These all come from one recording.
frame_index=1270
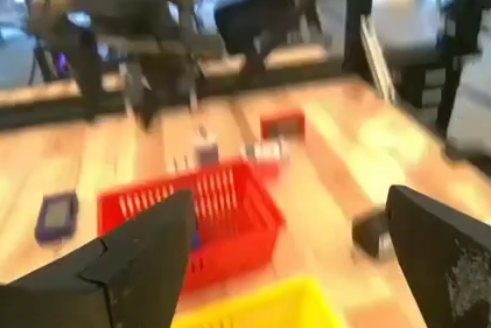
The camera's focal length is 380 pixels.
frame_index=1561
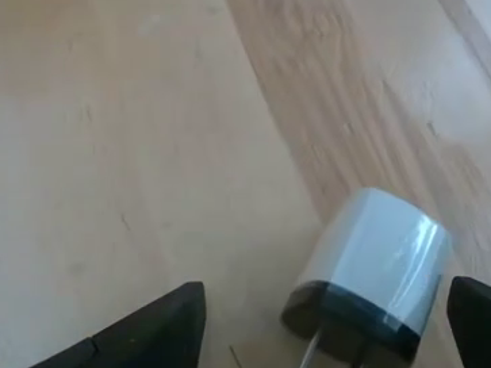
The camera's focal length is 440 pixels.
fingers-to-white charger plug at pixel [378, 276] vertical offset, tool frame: up 1.1 cm
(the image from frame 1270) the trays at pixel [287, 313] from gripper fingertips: 19.7 cm
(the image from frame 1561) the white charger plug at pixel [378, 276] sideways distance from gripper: right 0.9 cm
